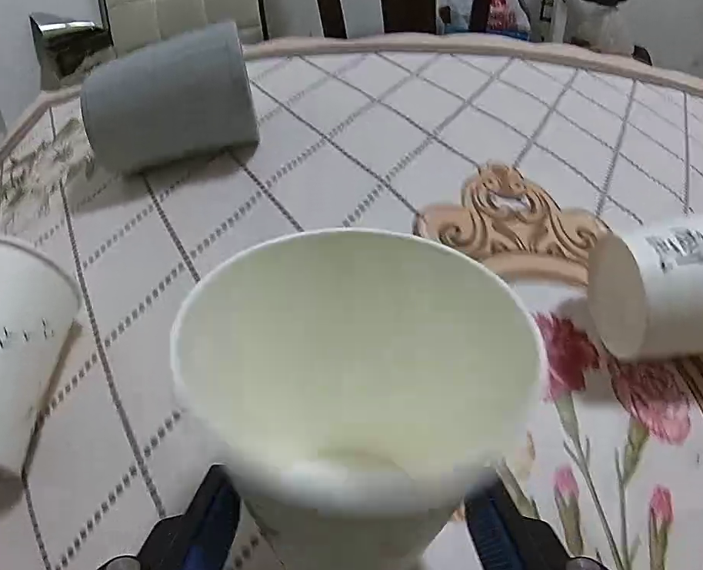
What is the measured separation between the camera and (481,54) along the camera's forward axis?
39.4 centimetres

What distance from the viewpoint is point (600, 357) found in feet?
0.60

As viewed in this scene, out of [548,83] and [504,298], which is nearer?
[504,298]

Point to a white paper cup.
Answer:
(355,402)

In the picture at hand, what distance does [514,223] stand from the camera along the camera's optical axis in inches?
9.34

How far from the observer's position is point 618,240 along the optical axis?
0.16 metres

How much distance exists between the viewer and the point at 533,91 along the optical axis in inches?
13.57

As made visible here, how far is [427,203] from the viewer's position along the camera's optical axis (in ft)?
0.81

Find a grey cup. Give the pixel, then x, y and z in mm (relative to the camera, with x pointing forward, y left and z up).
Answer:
[171,98], at (242, 101, 109)

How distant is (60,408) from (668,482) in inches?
10.13

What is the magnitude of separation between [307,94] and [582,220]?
0.719ft

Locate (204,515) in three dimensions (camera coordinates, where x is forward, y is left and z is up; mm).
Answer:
(84, 30, -45)

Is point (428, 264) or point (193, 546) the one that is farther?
point (428, 264)

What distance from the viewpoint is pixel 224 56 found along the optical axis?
0.24 metres

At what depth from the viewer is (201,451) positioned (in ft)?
0.53

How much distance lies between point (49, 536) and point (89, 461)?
37mm

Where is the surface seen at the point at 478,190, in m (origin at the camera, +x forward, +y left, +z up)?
(0.256, -0.070, 0.054)

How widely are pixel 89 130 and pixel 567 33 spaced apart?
205.4 cm

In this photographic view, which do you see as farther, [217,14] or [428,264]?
[217,14]
